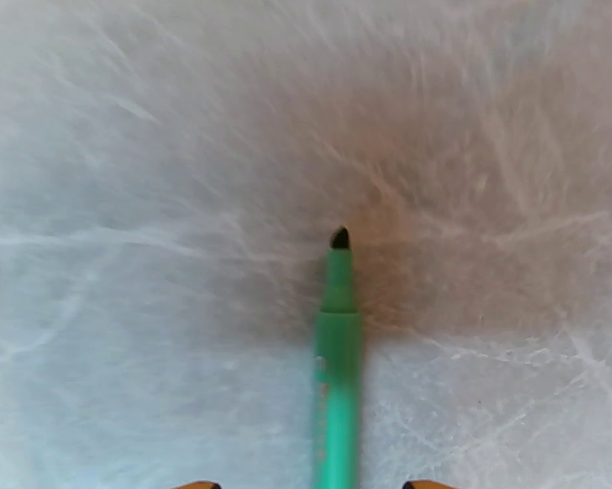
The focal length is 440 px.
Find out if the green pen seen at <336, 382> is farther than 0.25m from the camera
Nope
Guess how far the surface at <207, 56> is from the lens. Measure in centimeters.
15cm
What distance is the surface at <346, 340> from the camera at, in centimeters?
13cm
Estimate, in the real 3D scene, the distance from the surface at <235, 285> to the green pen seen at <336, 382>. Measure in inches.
2in
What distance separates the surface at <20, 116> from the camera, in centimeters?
15cm
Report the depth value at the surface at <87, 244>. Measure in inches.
6in
